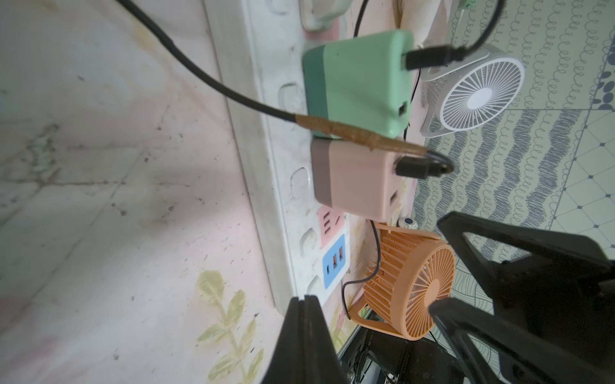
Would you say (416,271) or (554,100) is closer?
(416,271)

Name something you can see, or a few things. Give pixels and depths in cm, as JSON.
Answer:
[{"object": "orange fan", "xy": [413, 285], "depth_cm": 25.8}, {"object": "white fan", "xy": [479, 96], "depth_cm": 36.6}]

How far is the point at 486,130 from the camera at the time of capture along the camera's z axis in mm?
505

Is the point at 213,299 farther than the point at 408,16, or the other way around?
the point at 408,16

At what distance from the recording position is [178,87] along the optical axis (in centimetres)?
9.3

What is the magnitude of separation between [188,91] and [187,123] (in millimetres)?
13

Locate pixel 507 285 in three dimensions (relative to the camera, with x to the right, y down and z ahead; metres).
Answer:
(0.144, 0.065, 0.153)

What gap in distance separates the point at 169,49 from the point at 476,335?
186 millimetres

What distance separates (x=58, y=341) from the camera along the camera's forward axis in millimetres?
80

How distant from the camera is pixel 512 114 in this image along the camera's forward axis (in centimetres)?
47.6

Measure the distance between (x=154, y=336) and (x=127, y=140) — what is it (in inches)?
3.55

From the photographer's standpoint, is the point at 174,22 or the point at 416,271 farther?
the point at 416,271

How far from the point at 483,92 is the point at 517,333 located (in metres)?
0.392

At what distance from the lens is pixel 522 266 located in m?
0.148

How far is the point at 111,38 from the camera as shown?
75 mm

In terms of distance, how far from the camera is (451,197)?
22.17 inches

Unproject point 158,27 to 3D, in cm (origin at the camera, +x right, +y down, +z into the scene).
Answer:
(-5.6, -5.8, 8.2)

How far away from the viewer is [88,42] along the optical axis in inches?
2.79
